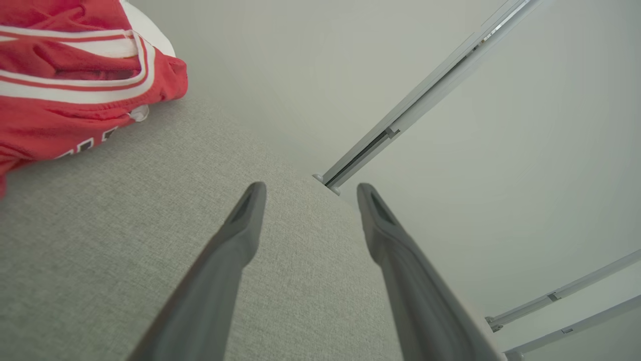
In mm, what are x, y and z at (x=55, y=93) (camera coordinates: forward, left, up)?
(157, 178, 54)

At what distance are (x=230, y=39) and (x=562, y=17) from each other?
31.38 inches

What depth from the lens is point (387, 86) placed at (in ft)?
2.10

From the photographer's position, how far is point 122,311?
147mm

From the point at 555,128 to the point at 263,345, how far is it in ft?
2.94

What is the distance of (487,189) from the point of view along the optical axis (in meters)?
0.78

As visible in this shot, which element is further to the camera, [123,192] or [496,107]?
[496,107]

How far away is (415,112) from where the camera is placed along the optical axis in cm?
67.8

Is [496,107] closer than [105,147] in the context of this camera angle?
No

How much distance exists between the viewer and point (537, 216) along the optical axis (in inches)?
32.10

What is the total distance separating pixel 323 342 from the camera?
0.736 ft

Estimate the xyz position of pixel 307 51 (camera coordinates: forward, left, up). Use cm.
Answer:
(61.1, 3.1, 30.3)

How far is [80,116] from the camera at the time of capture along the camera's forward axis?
0.17m

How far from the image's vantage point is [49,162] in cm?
17.0

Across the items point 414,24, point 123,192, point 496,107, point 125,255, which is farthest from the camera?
point 496,107

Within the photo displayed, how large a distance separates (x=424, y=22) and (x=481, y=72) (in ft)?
0.65

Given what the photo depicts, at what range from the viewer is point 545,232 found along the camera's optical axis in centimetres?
84.6

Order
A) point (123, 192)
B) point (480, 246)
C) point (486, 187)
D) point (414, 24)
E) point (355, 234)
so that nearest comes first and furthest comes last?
point (123, 192) → point (355, 234) → point (414, 24) → point (486, 187) → point (480, 246)

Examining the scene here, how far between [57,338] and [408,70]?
2.326 ft

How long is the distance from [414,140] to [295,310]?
2.023ft

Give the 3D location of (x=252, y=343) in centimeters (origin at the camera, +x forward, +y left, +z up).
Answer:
(18.4, 5.1, -12.9)

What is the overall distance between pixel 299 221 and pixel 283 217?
0.081 ft

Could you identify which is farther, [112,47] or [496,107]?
[496,107]
